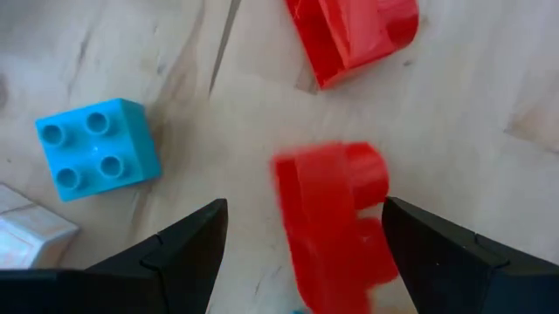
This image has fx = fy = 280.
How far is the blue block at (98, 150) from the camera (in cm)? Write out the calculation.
Real size ≈ 3.1 cm
Endpoints: (86, 106), (110, 189)
Apparent size = √((110 - 86)² + (189 - 106)²) = 86 px
Depth = focal length × real size / apparent size = 280 × 3.1 / 86 = 10.1 cm
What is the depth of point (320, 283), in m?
0.097
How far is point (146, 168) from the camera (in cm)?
10.9
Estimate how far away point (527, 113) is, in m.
0.128
